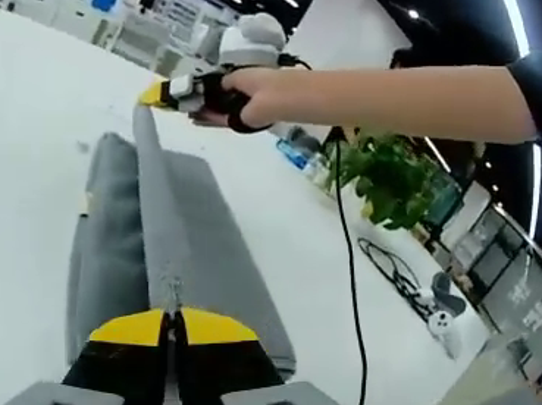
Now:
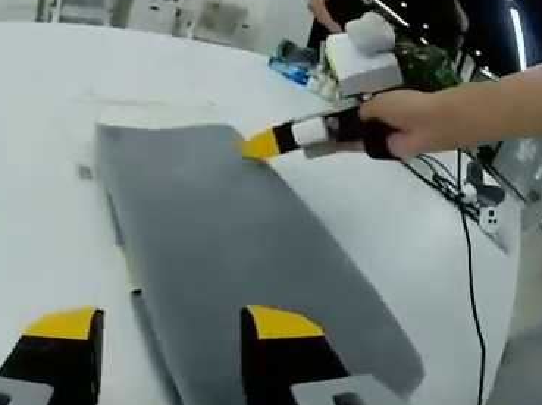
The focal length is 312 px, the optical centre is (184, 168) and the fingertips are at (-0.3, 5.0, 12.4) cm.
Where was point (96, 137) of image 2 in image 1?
[102, 147]
